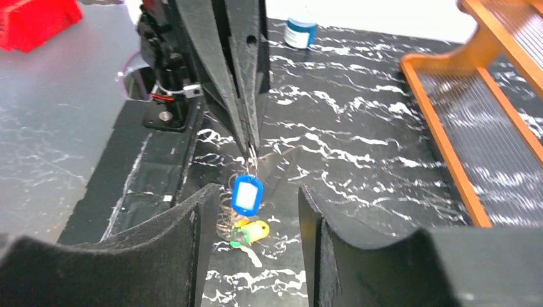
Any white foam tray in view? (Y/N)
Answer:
N
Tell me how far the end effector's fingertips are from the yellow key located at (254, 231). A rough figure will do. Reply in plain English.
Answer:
Around 215 mm to the yellow key located at (254, 231).
